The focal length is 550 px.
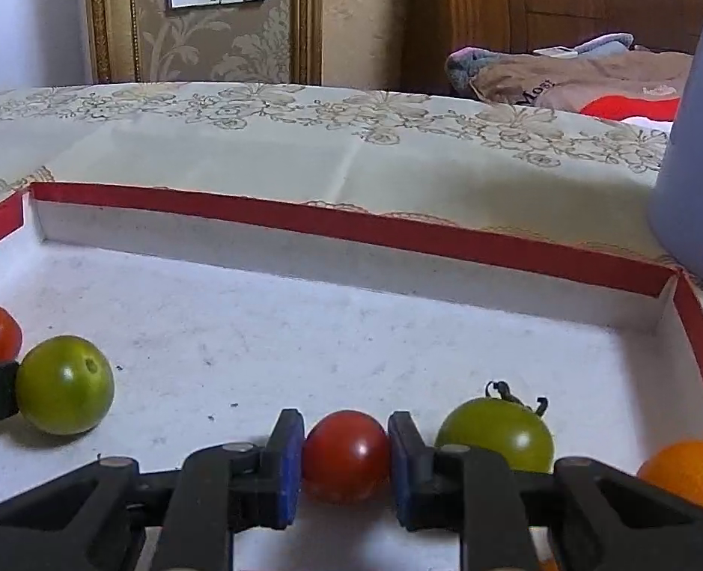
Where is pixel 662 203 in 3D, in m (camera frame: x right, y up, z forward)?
(0.190, 0.050, 0.302)

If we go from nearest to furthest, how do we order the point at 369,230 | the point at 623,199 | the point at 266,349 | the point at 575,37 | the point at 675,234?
the point at 266,349 < the point at 369,230 < the point at 675,234 < the point at 623,199 < the point at 575,37

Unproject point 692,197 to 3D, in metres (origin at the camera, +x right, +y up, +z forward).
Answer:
(0.193, 0.050, 0.271)

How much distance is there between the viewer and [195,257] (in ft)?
0.82

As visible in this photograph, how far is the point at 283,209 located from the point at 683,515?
0.20 meters

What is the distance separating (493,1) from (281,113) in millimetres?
831

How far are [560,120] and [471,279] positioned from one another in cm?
32.6

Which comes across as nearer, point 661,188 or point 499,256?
point 499,256

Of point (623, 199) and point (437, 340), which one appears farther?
point (623, 199)

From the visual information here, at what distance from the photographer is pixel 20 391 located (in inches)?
5.98

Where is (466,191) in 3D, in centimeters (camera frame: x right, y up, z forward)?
(7.0, 5.8, 33.6)

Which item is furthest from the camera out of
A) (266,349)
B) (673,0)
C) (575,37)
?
(673,0)

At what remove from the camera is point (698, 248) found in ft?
0.89

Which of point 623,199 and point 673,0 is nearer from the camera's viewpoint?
point 623,199

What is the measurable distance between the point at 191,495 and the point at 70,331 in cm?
16.4

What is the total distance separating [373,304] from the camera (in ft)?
0.76

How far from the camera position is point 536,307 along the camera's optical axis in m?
0.23

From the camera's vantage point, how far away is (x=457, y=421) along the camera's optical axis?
0.477 ft

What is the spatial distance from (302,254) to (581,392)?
5.04 inches

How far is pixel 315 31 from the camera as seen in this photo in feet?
3.09

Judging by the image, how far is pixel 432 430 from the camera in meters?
0.18

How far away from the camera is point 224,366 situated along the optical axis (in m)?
0.20

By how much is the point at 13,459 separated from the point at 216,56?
0.84m
